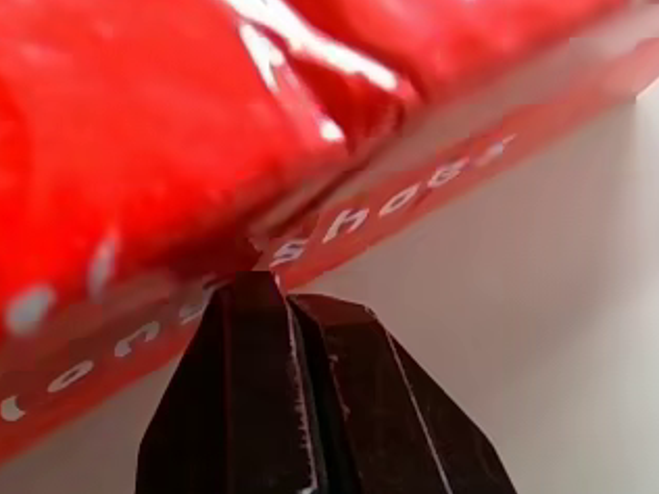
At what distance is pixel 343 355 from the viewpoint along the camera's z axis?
0.076 meters

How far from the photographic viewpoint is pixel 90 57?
2.81 inches

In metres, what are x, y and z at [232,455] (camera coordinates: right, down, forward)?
(-0.008, 0.017, 0.065)

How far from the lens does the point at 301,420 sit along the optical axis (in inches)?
2.72

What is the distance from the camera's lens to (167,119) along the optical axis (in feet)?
0.234

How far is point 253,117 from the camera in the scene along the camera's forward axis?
73mm

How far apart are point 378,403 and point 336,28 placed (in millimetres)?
34

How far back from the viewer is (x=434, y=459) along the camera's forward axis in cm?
6.9

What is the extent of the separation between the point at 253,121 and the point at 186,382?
0.94 inches

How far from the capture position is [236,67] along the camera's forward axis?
0.074 meters

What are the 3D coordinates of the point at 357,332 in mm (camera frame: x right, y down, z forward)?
(2, 8, 77)

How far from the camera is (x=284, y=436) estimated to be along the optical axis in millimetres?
67

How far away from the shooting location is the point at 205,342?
7.2cm

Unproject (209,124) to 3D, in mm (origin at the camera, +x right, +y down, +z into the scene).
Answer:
(-11, -11, 72)
